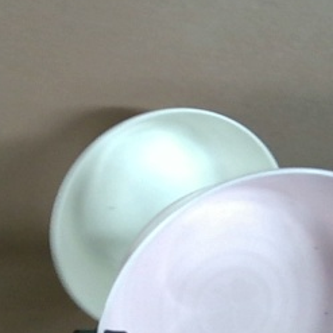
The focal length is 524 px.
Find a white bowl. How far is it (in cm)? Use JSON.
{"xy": [135, 200], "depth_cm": 26.9}
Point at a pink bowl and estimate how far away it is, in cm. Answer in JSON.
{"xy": [284, 314], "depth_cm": 19.6}
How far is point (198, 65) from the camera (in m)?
0.275
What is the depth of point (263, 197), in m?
0.181
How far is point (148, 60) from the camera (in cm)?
26.9
